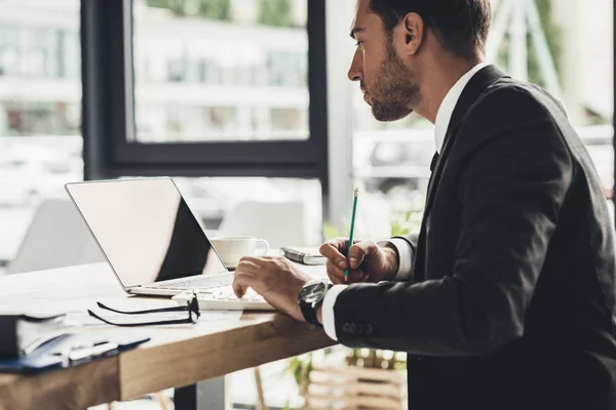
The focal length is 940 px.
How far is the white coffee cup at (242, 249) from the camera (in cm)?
204.3
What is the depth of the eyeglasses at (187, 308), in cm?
149.2
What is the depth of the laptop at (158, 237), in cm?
189.7
